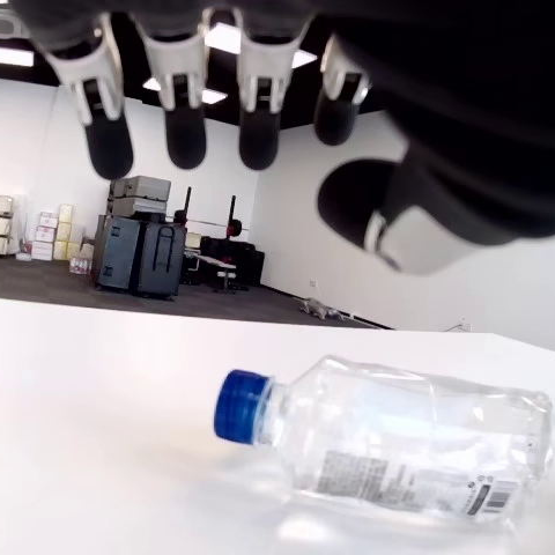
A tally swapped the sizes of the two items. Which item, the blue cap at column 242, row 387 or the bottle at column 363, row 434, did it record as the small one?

the bottle

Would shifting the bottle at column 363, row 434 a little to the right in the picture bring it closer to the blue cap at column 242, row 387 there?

no

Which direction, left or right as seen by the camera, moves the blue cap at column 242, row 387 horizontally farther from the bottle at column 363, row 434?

left

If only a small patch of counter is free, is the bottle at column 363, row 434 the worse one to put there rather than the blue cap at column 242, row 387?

yes

